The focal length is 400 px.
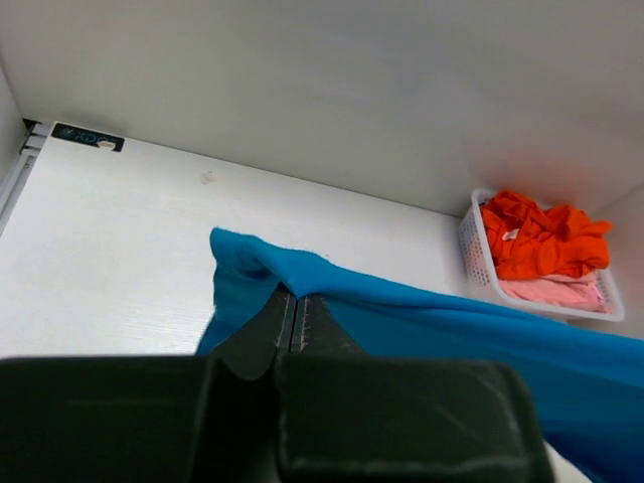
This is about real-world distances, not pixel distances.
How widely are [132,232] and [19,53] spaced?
0.981 feet

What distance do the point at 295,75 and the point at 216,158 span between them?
0.236 meters

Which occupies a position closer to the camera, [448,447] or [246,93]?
[448,447]

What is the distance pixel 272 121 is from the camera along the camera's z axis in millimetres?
676

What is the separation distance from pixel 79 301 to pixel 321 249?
15.53 inches

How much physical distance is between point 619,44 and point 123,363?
74.6 cm

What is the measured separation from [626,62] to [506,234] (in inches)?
13.95

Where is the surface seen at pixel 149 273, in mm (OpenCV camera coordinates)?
(-252, 43, 603)

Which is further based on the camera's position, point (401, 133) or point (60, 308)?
point (401, 133)

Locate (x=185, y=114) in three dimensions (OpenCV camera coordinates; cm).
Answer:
(-21.7, -22.1, 66.3)

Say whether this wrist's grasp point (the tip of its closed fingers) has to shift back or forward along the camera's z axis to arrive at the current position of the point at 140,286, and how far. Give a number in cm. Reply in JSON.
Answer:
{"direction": "forward", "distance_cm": 44.0}

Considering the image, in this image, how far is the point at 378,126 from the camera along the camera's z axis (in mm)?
686

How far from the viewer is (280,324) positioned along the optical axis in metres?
0.099

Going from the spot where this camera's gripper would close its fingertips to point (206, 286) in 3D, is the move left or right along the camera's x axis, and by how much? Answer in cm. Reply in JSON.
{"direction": "left", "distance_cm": 16.5}

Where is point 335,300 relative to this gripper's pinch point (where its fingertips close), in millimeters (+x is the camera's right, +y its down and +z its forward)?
(13, 3, -5)

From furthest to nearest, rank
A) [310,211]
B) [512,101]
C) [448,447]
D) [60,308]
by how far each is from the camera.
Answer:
[310,211]
[512,101]
[60,308]
[448,447]

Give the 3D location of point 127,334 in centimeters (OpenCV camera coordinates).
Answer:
(-26.3, 12.5, 55.1)

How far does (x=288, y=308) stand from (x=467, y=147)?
714mm

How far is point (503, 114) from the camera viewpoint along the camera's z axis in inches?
26.04

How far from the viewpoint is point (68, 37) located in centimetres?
54.9

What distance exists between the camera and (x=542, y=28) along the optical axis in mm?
533

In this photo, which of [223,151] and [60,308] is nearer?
[60,308]

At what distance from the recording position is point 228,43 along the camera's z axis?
55.8cm

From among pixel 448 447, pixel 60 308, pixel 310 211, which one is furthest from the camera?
pixel 310 211

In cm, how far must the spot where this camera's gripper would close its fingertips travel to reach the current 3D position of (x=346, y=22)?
49.7

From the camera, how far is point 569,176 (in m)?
0.807

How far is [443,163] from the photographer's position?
77.1 centimetres
